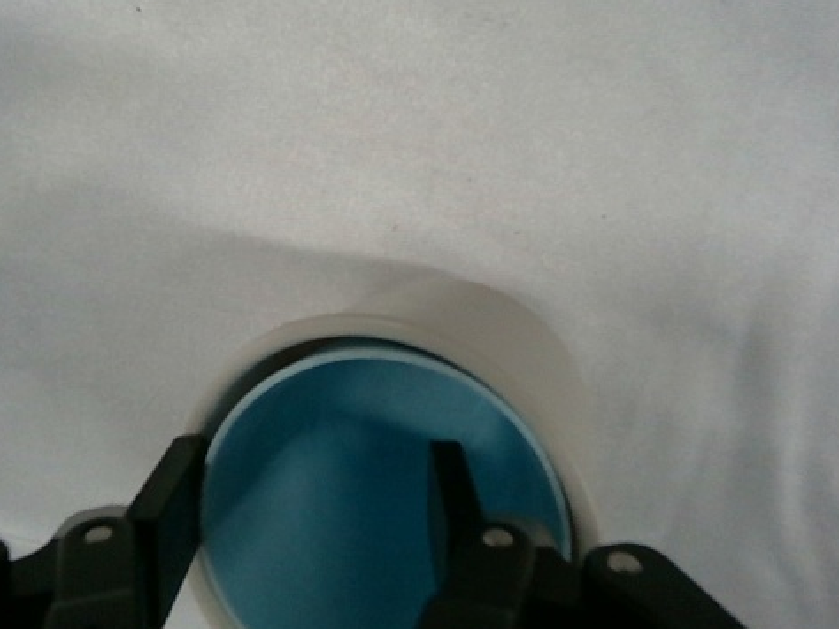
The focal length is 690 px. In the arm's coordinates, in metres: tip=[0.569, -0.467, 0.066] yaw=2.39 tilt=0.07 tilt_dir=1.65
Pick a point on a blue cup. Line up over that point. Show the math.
Blue cup: at (374, 512)
Spot straight below the gripper: (318, 483)
Error right in the image ≈ 0.014 m
Error up in the image ≈ -0.009 m
Image right, in the arm's axes = (cos(yaw), sin(yaw)) = (cos(2.39), sin(2.39)) = (-0.731, 0.683)
Image up, in the arm's axes = (-sin(yaw), cos(yaw)) = (-0.683, -0.731)
Move = error right · image right + error up · image up = 0.014 · (-0.731, 0.683) + (-0.009) · (-0.683, -0.731) = (-0.004, 0.016) m
New position = tip + move = (0.569, -0.467) + (-0.004, 0.016) = (0.565, -0.451) m
Length of the move = √((-0.004)² + 0.016²) = 0.016 m
Lined up already (within 0.02 m)? 0.016 < 0.02, so yes
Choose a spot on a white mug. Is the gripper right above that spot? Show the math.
White mug: at (542, 353)
Spot straight below the gripper: (318, 483)
Error right in the image ≈ 0.071 m
Error up in the image ≈ 0.016 m
Image right, in the arm's axes = (cos(yaw), sin(yaw)) = (cos(2.39), sin(2.39)) = (-0.731, 0.683)
Image up, in the arm's axes = (-sin(yaw), cos(yaw)) = (-0.683, -0.731)
Move = error right · image right + error up · image up = 0.071 · (-0.731, 0.683) + 0.016 · (-0.683, -0.731) = (-0.063, 0.037) m
New position = tip + move = (0.569, -0.467) + (-0.063, 0.037) = (0.506, -0.430) m
Length of the move = √((-0.063)² + 0.037²) = 0.073 m
Lined up (within 0.02 m)? 0.073 ≥ 0.02, so no
